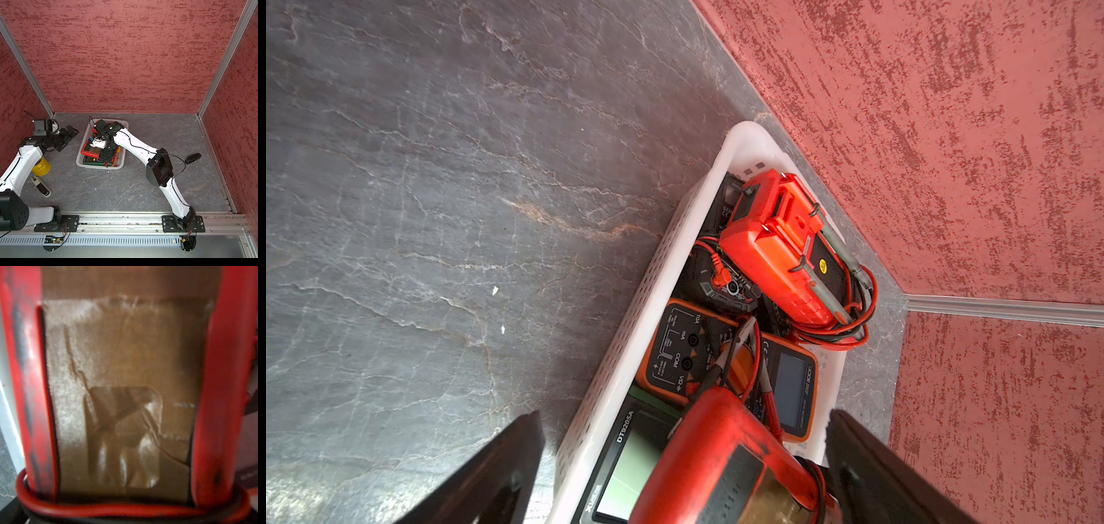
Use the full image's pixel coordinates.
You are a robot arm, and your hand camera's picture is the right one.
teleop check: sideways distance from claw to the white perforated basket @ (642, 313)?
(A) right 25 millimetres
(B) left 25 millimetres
(B) left 25 millimetres
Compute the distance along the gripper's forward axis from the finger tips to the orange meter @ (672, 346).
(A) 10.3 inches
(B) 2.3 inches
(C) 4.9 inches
(C) 4.9 inches
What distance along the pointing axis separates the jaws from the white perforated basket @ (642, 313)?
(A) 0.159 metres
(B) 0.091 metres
(B) 0.091 metres
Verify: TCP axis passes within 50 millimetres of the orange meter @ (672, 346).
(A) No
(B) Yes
(A) No
